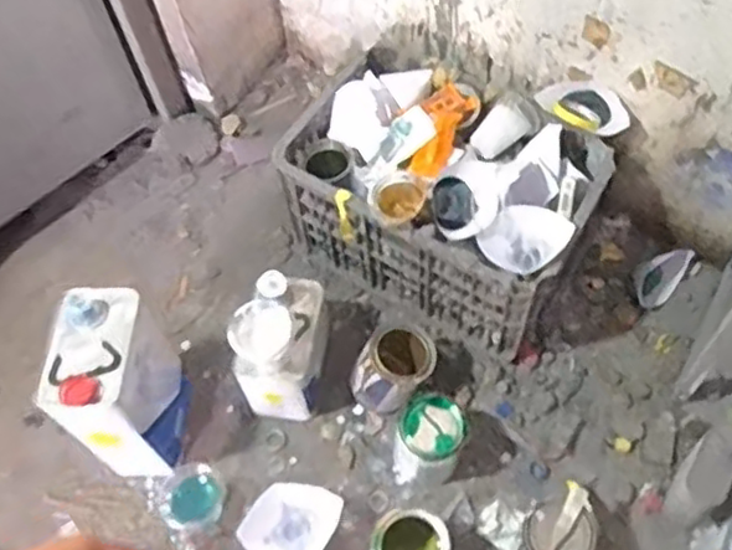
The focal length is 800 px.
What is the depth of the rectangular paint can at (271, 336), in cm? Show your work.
Opposite edges: (277, 270), (277, 419)
Real size ≈ 23.1 cm
Size in pixels = 419 − 270 = 149 px
Distance from the camera = focal length × real size / size in pixels = 800 × 23.1 / 149 = 124.0 cm
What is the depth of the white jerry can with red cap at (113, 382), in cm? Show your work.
Opposite edges: (117, 286), (117, 475)
Real size ≈ 27.0 cm
Size in pixels = 475 − 286 = 189 px
Distance from the camera = focal length × real size / size in pixels = 800 × 27.0 / 189 = 114.3 cm
